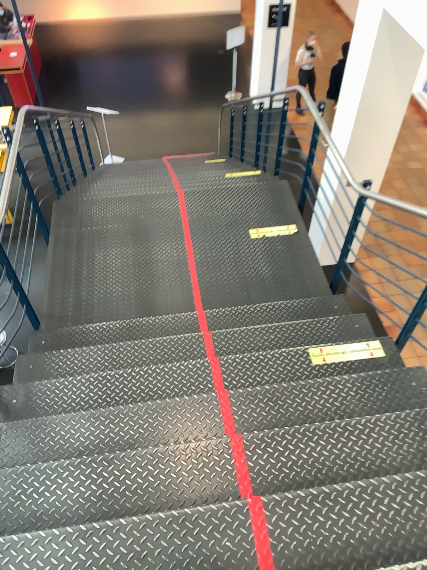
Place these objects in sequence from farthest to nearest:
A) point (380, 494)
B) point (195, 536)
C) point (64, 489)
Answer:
point (64, 489) → point (380, 494) → point (195, 536)

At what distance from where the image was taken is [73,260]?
3.76 meters

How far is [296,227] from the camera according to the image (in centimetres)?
398

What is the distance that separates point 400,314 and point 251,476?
137 cm

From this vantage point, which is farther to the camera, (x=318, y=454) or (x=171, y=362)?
(x=171, y=362)

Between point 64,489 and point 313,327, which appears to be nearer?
point 64,489

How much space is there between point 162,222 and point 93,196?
888mm

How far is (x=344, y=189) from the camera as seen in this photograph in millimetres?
3270

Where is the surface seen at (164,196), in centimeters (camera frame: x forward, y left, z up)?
(439, 45, 78)

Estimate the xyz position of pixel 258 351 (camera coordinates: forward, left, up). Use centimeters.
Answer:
(268, -26, -41)

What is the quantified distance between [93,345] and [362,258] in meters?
1.82

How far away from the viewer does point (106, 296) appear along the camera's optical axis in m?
3.51

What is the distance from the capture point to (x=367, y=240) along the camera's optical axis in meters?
3.04

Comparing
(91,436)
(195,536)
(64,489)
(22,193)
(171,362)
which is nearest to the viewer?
(195,536)

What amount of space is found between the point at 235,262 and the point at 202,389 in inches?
62.3

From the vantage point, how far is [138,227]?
4016 mm

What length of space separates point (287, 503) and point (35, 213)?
9.36 feet

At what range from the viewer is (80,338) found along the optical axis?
3.02 metres

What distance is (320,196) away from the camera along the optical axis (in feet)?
12.4

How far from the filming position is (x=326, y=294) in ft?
11.2

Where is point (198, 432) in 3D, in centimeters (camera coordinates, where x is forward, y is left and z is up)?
(206, 6, -67)

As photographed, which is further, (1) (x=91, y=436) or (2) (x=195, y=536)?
(1) (x=91, y=436)

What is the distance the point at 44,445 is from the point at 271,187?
3157 mm
